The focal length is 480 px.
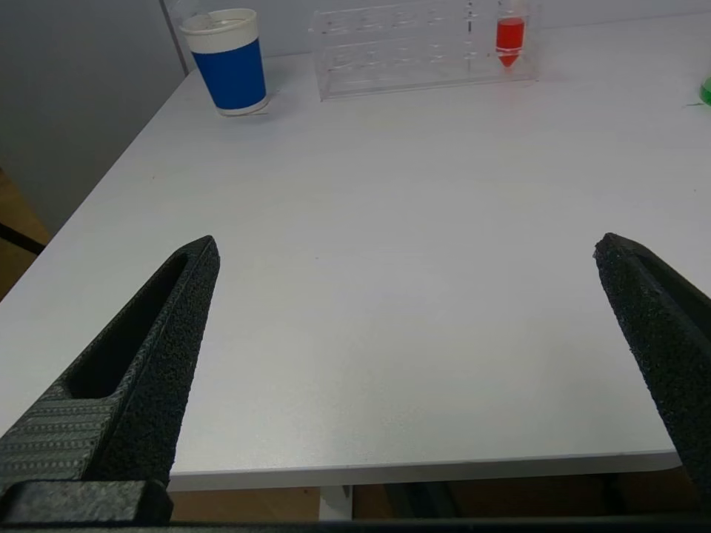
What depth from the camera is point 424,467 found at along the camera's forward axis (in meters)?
0.213

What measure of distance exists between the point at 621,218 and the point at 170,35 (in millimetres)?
680

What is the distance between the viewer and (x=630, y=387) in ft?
0.734

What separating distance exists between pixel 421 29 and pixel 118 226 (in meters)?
0.424

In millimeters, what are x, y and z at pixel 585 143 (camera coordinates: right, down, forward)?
(191, -102, 386)

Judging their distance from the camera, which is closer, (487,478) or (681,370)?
(681,370)

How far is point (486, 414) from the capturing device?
0.737ft

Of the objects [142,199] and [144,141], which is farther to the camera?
[144,141]

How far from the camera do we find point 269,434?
23.5cm

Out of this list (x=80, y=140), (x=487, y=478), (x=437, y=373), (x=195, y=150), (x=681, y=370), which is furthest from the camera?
(x=80, y=140)

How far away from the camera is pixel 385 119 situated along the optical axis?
0.468 meters

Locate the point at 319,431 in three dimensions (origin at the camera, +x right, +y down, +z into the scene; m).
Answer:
(-0.017, 0.080, 0.233)

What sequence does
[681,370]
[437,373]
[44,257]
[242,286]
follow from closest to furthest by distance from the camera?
[681,370] < [437,373] < [242,286] < [44,257]

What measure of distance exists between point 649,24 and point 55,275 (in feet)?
2.281

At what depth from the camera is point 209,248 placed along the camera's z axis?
0.379 feet

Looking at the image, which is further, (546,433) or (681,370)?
(546,433)

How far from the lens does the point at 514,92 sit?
477mm

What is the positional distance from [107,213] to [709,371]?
16.90 inches

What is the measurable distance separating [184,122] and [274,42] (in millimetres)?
221

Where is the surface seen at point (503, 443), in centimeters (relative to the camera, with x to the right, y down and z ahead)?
(6.7, 8.0, 21.3)

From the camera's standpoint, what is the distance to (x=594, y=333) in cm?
24.9

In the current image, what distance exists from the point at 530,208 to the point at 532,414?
0.163 m

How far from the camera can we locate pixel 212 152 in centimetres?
46.6
